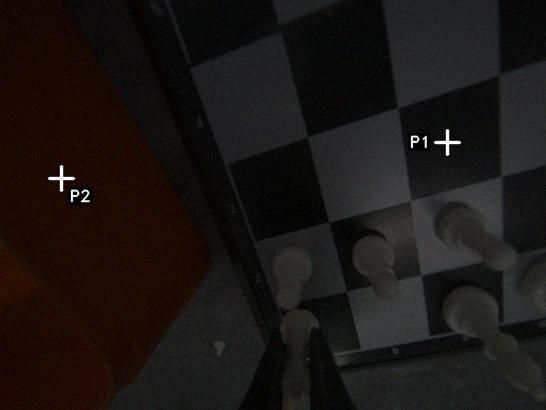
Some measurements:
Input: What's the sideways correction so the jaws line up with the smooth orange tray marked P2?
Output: 64 mm left.
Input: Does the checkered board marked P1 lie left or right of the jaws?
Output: Right.
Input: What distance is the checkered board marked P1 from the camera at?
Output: 80 mm.
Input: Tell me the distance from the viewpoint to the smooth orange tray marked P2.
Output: 63 mm.
